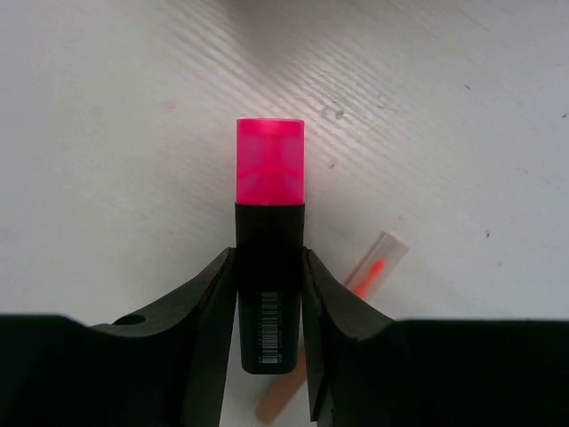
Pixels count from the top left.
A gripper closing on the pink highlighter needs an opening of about 0.026 m.
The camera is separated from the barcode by 0.139 m.
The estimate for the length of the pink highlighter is 0.102 m.
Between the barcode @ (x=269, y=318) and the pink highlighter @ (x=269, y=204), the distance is 0.046 m.
